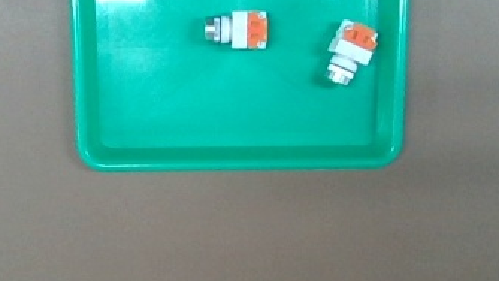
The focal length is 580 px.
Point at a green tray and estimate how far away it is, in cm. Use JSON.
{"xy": [165, 97], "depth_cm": 61.4}
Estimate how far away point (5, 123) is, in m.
0.62
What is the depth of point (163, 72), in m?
0.61
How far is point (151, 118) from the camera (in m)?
0.62
